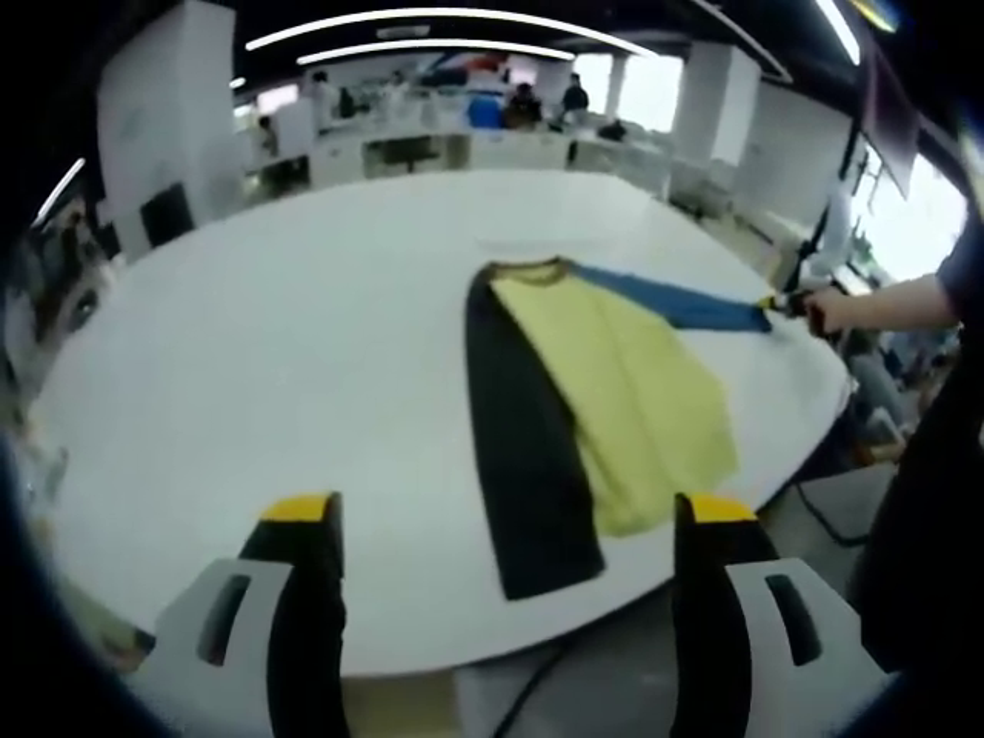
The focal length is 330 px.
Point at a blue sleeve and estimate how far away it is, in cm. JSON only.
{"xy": [677, 303], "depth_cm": 51.8}
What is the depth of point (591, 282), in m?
0.524
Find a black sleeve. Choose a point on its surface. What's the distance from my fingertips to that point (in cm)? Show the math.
Where the fingertips would meet: pixel (498, 485), depth ≈ 12.4 cm
Black sleeve: pixel (523, 446), depth ≈ 30.7 cm
Ahead = object depth - fingertip depth = 30.7 - 12.4 = 18.3 cm
Right of the fingertips ≈ 2.0 cm
Down from the fingertips ≈ 3.4 cm
Straight-line distance = sqrt(ahead^2 + right^2 + down^2) = sqrt(18.3^2 + 2.0^2 + 3.4^2) = 18.7 cm
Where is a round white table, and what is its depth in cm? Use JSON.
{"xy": [277, 323], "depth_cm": 40.4}
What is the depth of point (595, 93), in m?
5.246
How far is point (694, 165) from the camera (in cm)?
262.2
